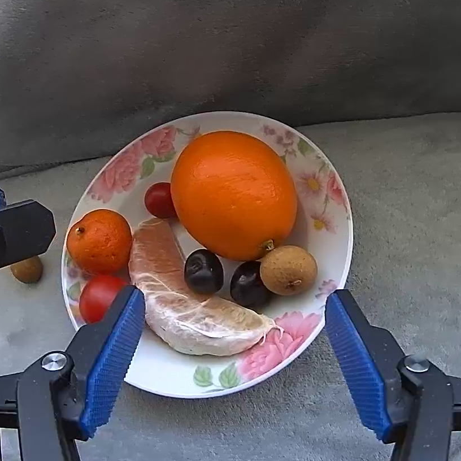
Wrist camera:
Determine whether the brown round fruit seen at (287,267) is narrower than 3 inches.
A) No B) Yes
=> B
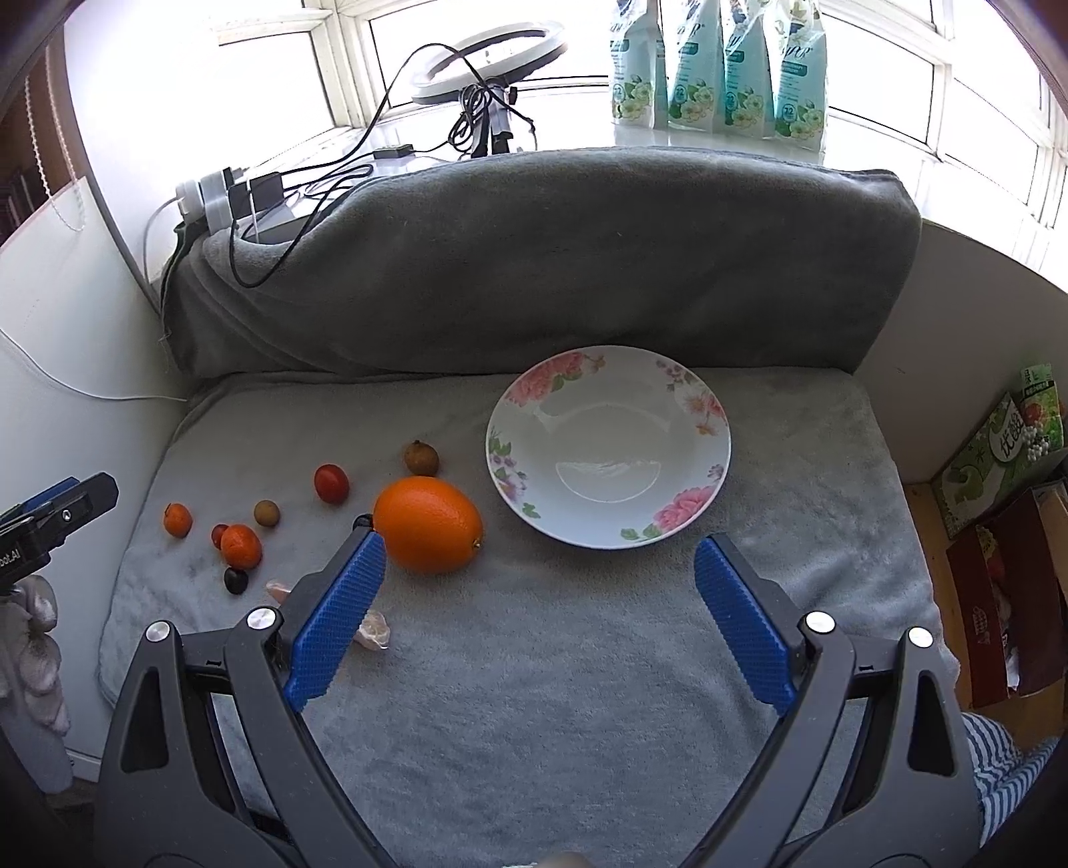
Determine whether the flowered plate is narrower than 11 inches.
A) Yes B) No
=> A
